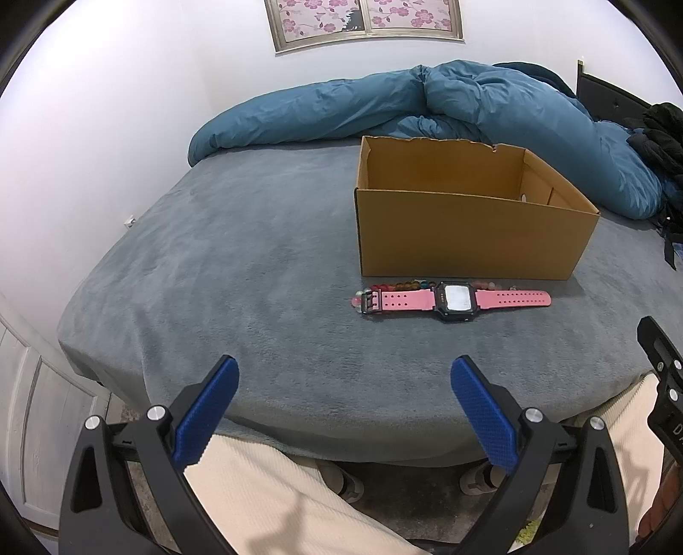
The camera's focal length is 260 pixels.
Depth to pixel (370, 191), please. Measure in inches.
9.1 in
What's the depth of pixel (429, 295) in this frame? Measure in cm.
26.2 cm
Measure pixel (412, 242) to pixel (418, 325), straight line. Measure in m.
0.087 m
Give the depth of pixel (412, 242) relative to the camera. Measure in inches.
10.5 in
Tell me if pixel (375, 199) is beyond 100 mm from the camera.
Yes
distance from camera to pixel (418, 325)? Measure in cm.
25.5 cm
